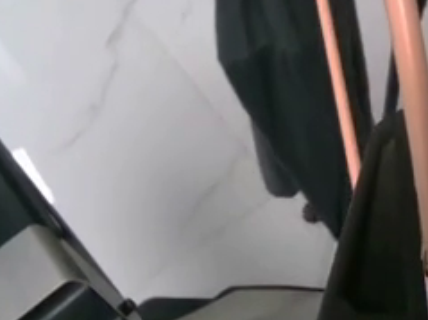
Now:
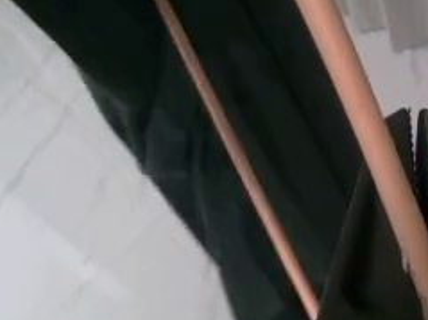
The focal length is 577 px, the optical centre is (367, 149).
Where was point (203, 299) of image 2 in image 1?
[99, 68]
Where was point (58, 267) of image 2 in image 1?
out of view
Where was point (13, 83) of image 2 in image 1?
out of view
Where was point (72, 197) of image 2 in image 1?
out of view
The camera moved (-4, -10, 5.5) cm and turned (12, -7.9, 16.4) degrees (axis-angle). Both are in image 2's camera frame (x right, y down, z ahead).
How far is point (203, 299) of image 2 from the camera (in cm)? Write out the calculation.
Same point in image 1: (99, 68)
Lens distortion: small
Corrected for the turn = (99, 68) rotated by (-12, 7.9, -16.4) degrees = (194, 253)
Shift in y = 253 - 299 = -46 px
Pixels from centre = 253 - 149 = 104 px
Depth = (focal length * move down - pixels from centre * move ahead) / shift = (577 * (-10) - 104 * 5.5) / (-46) = (-5770 - 572) / (-46) = -6342 / (-46) = 137.9 cm
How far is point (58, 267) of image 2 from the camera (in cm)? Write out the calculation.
Same point in image 1: out of view, so can't triangulate
Depth ≈ 149.0 cm
